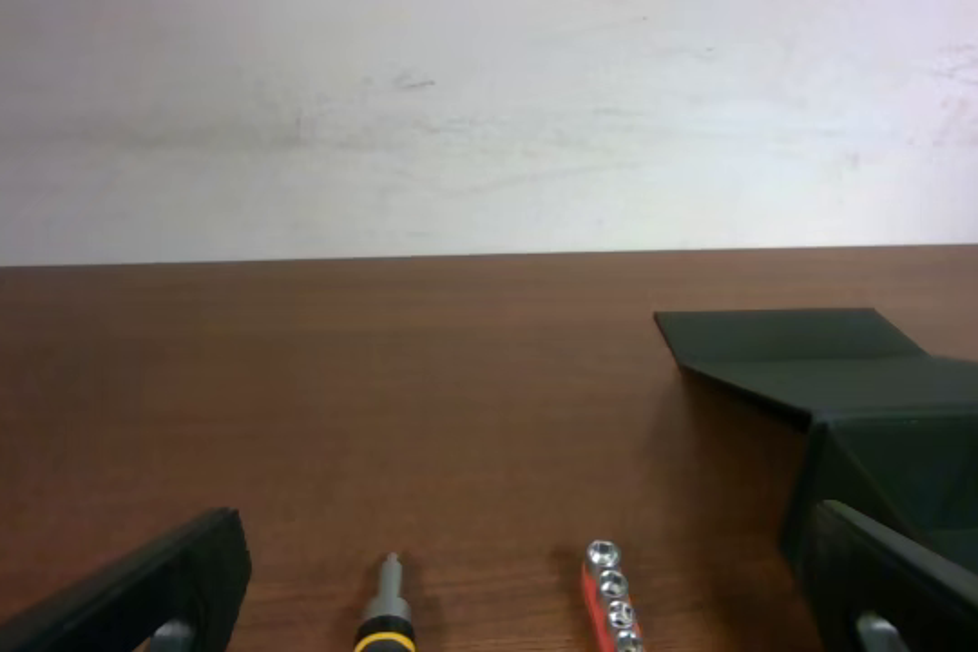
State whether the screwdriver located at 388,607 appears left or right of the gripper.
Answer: left
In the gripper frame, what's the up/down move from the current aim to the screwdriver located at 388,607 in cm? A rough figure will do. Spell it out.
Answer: down by fourteen centimetres
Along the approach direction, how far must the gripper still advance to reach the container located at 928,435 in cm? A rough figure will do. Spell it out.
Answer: sixteen centimetres
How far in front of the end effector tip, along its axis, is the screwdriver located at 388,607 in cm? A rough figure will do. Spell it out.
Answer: ten centimetres
